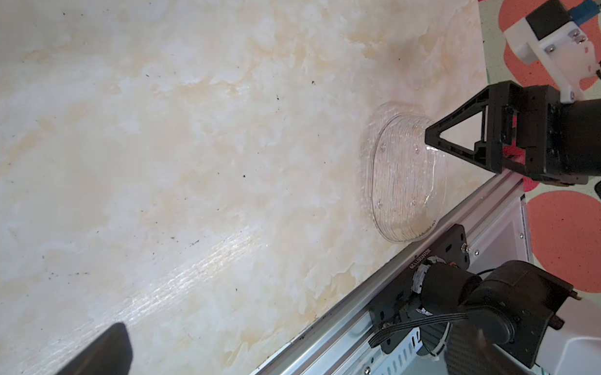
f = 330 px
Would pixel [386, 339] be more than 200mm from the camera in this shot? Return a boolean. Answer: true
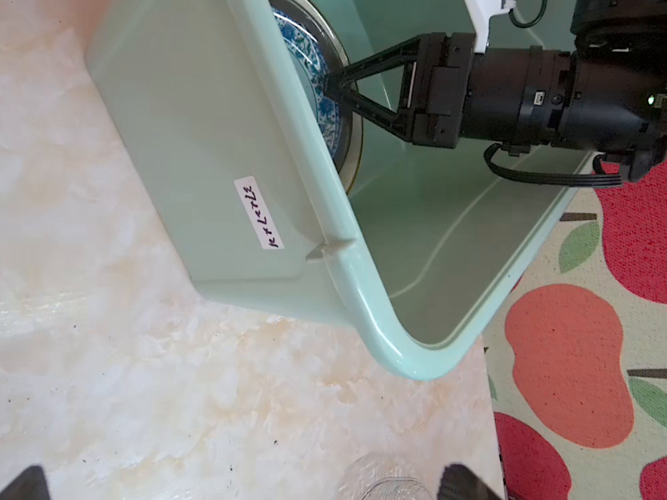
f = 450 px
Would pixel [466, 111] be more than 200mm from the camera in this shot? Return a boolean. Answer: true
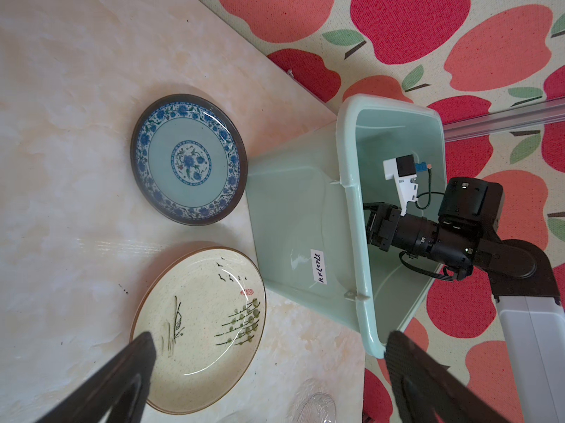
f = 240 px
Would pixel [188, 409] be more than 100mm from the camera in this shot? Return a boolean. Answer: true
